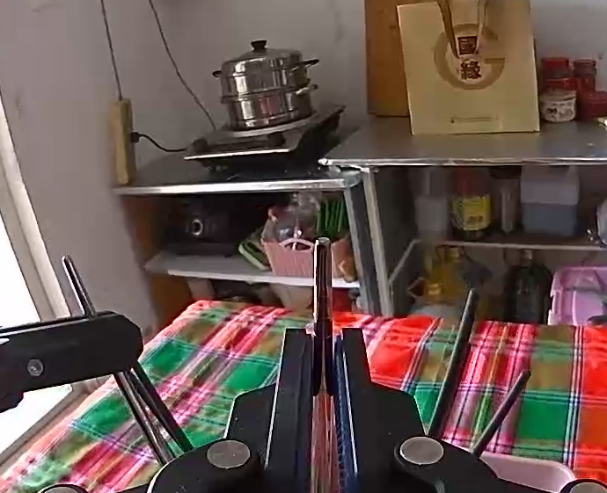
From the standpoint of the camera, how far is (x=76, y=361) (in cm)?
14.8

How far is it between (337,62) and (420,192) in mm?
467

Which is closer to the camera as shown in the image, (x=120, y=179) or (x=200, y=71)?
(x=120, y=179)

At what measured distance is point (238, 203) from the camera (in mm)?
1532

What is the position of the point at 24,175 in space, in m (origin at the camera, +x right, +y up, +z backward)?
(-0.707, 0.170, -1.231)

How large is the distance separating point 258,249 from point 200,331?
0.804m

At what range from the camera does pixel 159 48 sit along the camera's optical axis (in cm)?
155.8

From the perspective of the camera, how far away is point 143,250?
159.4cm

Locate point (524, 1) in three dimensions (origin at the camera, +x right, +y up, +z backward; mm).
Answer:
(489, 536, -1035)

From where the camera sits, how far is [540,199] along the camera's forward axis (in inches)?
52.27

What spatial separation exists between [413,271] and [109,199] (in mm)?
885

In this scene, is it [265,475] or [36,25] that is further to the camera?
[36,25]

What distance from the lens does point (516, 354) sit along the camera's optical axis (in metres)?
0.496

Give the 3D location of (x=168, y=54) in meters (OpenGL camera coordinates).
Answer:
(-0.434, 0.605, -1.613)

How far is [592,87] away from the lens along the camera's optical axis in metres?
1.228

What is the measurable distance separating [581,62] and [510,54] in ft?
0.995

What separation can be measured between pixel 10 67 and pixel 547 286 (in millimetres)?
1561

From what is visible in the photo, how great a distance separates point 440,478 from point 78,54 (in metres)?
1.486

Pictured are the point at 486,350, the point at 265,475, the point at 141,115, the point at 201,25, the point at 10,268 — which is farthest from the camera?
the point at 201,25

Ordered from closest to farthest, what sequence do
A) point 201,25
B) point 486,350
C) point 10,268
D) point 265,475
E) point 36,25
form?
point 265,475
point 486,350
point 36,25
point 10,268
point 201,25

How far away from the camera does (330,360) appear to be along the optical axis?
11.4 centimetres

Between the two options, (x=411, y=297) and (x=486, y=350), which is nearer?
(x=486, y=350)

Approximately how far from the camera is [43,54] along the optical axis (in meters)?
1.218
